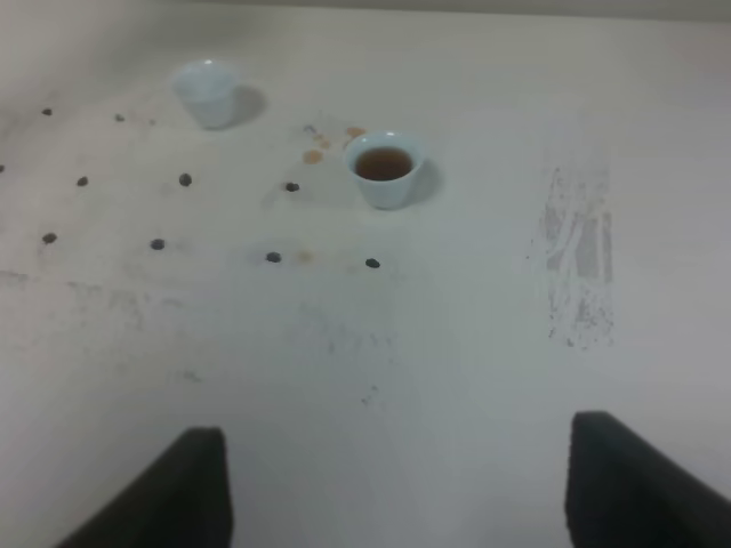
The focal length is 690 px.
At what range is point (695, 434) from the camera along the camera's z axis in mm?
389

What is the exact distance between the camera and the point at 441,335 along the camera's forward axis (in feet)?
1.463

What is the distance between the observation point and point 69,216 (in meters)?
0.549

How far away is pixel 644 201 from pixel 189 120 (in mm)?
387

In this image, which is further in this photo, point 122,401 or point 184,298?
point 184,298

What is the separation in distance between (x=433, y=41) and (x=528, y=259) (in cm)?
29.5

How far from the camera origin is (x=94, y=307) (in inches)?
19.05

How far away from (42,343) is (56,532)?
0.449 ft

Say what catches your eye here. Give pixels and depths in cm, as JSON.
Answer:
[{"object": "pale cup", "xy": [209, 90], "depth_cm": 60.8}, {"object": "filled cup", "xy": [385, 167], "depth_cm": 52.0}]

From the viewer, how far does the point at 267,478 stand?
0.390 m

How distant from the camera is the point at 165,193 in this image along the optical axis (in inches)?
21.98

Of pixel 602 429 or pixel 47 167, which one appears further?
pixel 47 167

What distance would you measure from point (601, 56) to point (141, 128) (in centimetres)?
42.0

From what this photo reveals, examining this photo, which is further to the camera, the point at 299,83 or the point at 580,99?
the point at 299,83

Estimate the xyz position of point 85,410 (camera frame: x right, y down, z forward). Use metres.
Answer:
(-0.173, 0.083, 0.429)

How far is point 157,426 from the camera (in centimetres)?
41.8

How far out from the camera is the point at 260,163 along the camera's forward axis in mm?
575

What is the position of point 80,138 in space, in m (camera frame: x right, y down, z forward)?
(-0.252, -0.120, 0.615)
